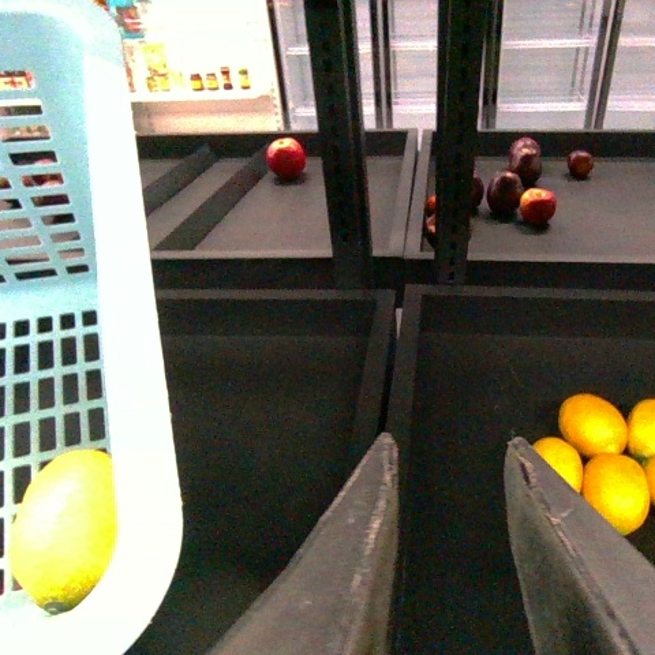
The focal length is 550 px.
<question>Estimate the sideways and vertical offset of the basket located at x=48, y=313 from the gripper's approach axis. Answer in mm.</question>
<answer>248 mm left, 99 mm down</answer>
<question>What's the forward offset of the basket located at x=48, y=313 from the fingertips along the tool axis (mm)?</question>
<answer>about 243 mm</answer>
